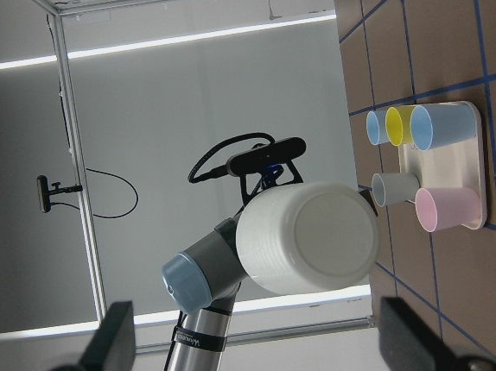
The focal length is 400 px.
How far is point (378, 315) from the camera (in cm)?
134.5
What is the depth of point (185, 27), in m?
2.229
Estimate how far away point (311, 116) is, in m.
2.235
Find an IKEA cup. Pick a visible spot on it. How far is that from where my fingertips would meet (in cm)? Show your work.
Where the fingertips would meet: pixel (255, 311), depth ≈ 16.0 cm
IKEA cup: pixel (442, 209), depth ≈ 65.4 cm
Ahead = object depth - fingertip depth = 65.4 - 16.0 = 49.4 cm
Right of the fingertips ≈ 34.1 cm
Down from the fingertips ≈ 1.9 cm
Total distance = √(ahead² + right² + down²) = √(49.4² + 34.1² + 1.9²) = 60.1 cm
